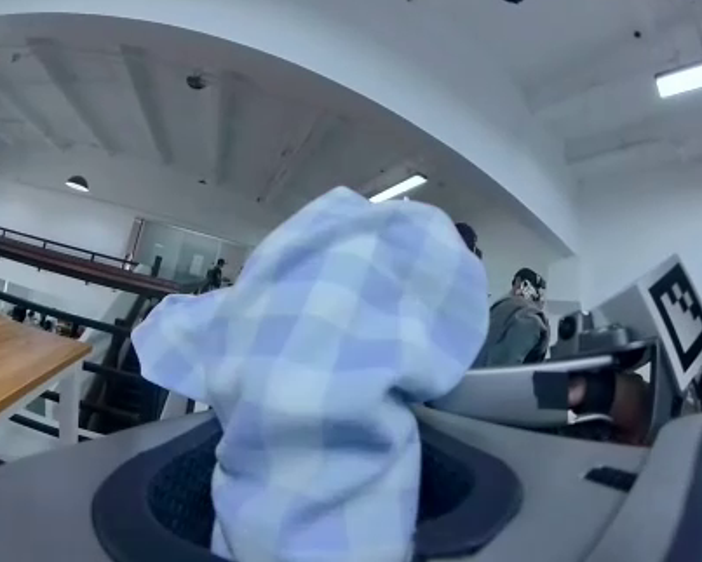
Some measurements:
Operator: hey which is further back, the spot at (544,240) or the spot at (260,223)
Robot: The spot at (260,223)
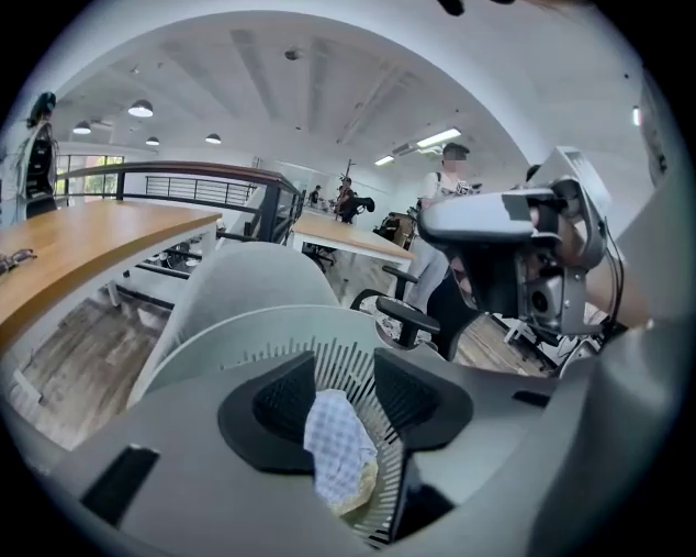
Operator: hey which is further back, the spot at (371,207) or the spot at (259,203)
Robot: The spot at (259,203)
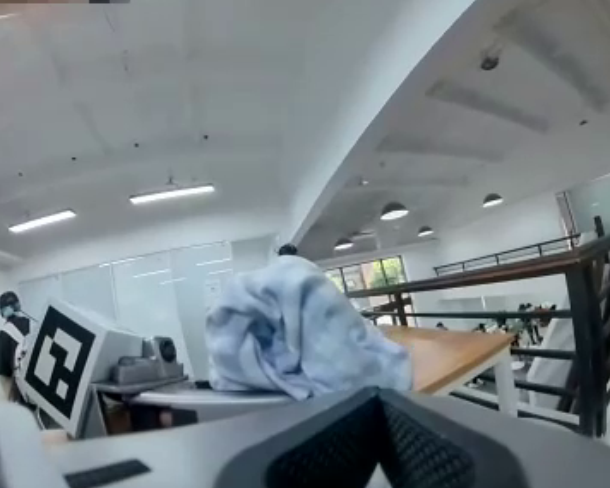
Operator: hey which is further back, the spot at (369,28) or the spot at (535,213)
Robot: The spot at (535,213)
